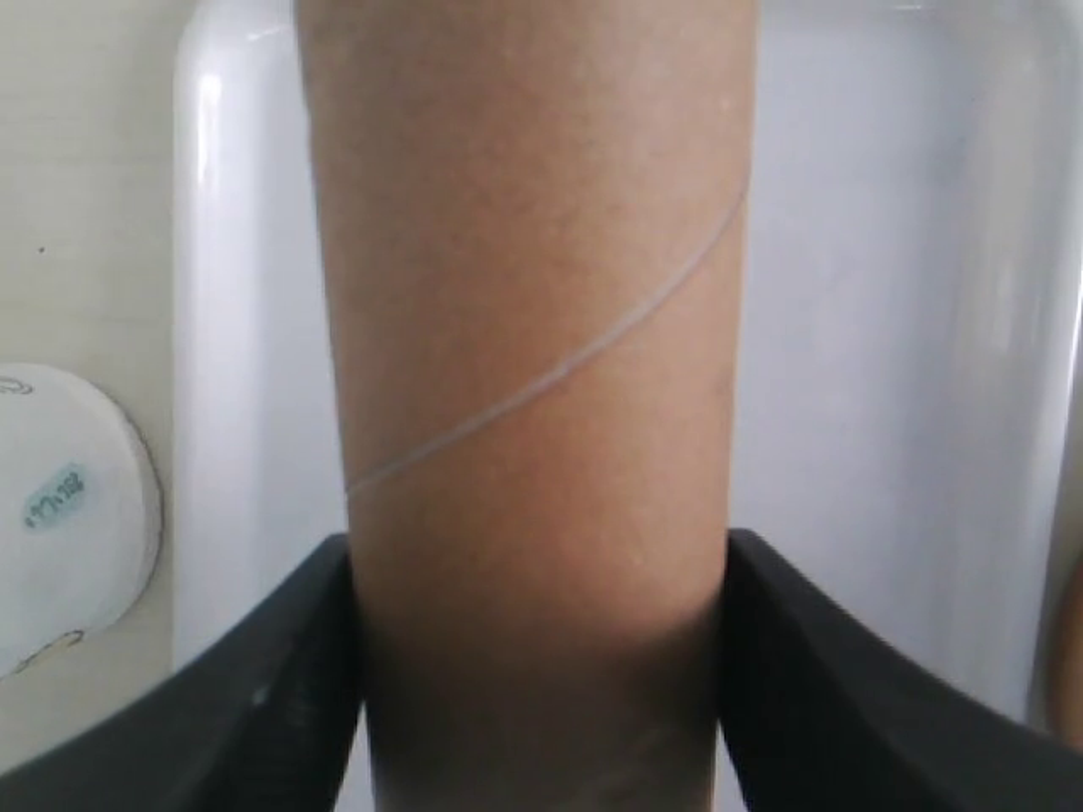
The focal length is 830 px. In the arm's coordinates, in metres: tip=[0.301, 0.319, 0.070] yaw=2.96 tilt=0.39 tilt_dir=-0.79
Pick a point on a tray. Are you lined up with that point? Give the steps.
Tray: pixel (863, 339)
Spot straight below the gripper: (535, 594)
Gap right in the image ≈ 0.047 m
Gap up in the image ≈ 0.033 m
Image right, in the arm's axes = (cos(yaw), sin(yaw)) = (cos(2.96), sin(2.96)) = (-0.984, 0.181)
Image up, in the arm's axes = (-sin(yaw), cos(yaw)) = (-0.181, -0.984)
Move = gap right × image right + gap up × image up = 0.047 × (-0.984, 0.181) + 0.033 × (-0.181, -0.984) = (-0.052, -0.024) m
Target = tip + move = (0.301, 0.319) + (-0.052, -0.024) = (0.249, 0.295) m
Length of the move = √((-0.052)² + (-0.024)²) = 0.057 m
Lined up (within 0.02 m)? 0.057 ≥ 0.02, so no
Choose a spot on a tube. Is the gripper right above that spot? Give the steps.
Tube: pixel (533, 339)
Spot straight below the gripper: (535, 594)
Gap right in the image ≈ 0.010 m
Gap up in the image ≈ 0.039 m
Image right, in the arm's axes = (cos(yaw), sin(yaw)) = (cos(2.96), sin(2.96)) = (-0.984, 0.181)
Image up, in the arm's axes = (-sin(yaw), cos(yaw)) = (-0.181, -0.984)
Move = gap right × image right + gap up × image up = 0.010 × (-0.984, 0.181) + 0.039 × (-0.181, -0.984) = (-0.017, -0.037) m
Target = tip + move = (0.301, 0.319) + (-0.017, -0.037) = (0.284, 0.282) m
Length of the move = √((-0.017)² + (-0.037)²) = 0.041 m
Lined up (within 0.02 m)? 0.041 ≥ 0.02, so no
